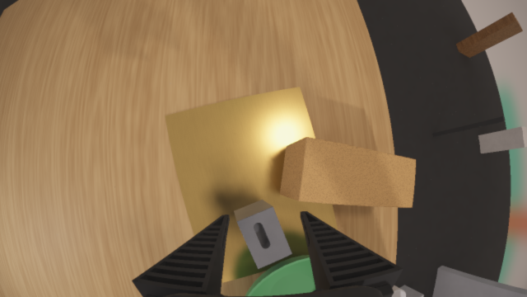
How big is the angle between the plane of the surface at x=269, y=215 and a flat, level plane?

0°

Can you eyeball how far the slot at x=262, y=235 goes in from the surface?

16 mm

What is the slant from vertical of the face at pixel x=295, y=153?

0°

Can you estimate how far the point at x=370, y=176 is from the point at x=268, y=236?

145 mm

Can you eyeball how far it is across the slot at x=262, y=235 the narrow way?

11 mm

